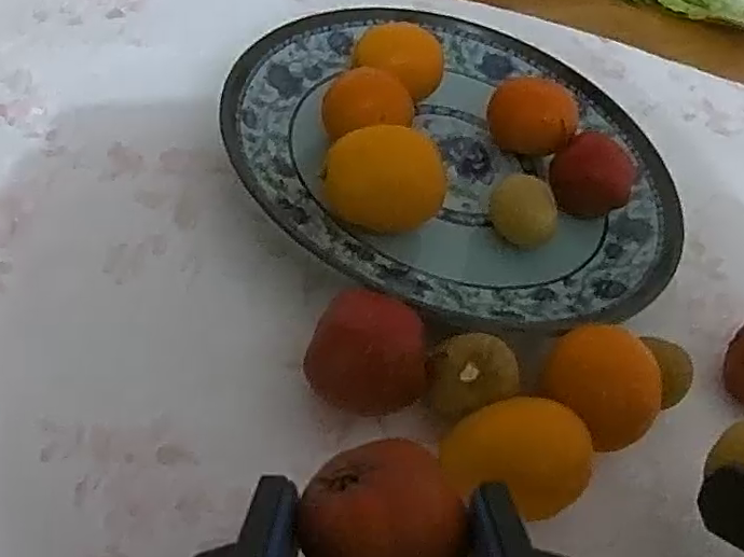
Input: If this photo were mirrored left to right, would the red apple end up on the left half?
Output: Yes
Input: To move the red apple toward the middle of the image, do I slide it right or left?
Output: Left
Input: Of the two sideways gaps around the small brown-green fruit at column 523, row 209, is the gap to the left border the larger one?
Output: Yes
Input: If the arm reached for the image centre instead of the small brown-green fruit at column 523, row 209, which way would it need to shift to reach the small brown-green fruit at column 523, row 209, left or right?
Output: Right
